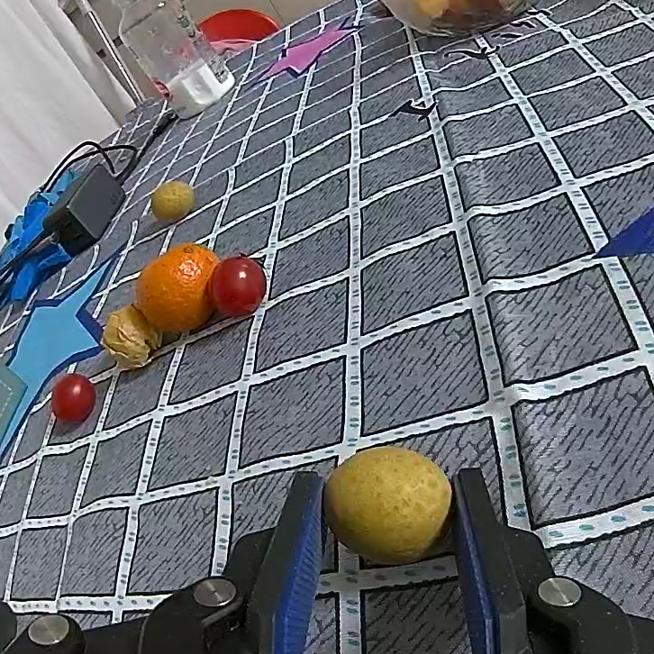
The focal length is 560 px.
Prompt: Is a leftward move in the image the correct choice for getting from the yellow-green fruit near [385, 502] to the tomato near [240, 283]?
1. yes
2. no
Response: 1.

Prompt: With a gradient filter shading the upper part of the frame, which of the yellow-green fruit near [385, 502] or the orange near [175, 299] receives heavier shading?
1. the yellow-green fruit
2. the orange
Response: 2.

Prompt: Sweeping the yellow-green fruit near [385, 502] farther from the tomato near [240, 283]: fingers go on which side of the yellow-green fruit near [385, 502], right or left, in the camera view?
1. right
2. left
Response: 2.

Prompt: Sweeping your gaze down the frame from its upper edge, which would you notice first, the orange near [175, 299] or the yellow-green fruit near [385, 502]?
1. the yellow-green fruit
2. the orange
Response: 2.

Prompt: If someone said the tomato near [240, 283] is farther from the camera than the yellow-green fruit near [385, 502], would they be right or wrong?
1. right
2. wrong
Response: 1.

